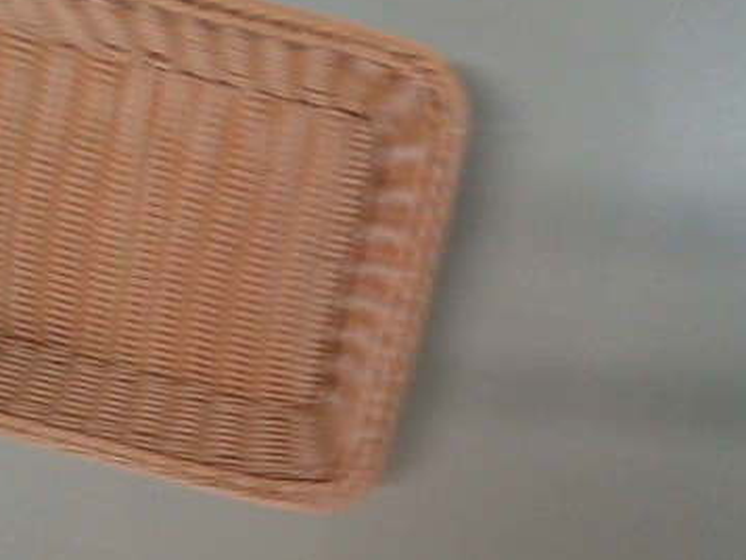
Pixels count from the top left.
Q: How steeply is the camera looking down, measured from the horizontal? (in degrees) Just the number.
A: 81
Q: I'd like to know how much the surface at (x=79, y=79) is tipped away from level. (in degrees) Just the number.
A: 2
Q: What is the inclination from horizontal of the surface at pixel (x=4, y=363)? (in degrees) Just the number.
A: 63
